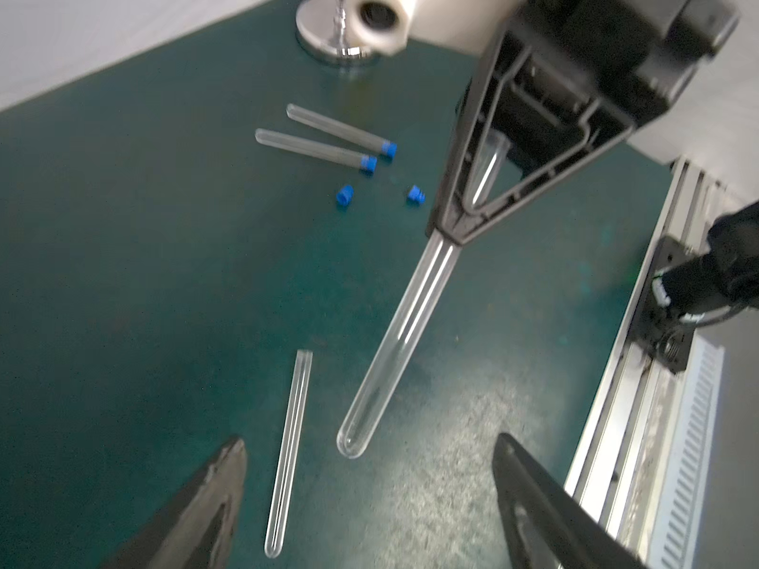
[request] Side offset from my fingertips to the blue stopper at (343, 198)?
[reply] Approximately 31 mm to the left.
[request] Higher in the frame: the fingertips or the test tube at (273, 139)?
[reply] In the frame, the test tube at (273, 139) appears higher than the fingertips.
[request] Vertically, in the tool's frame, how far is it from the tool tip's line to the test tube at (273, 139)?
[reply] Looks like 46 mm up.
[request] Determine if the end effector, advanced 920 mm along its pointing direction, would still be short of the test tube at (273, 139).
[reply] No
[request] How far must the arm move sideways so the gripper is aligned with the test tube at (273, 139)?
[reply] Probably 126 mm to the left.
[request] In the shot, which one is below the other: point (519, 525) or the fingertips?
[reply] In the shot, point (519, 525) is below the fingertips.
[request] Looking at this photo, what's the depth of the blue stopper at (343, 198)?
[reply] 399 mm or so.
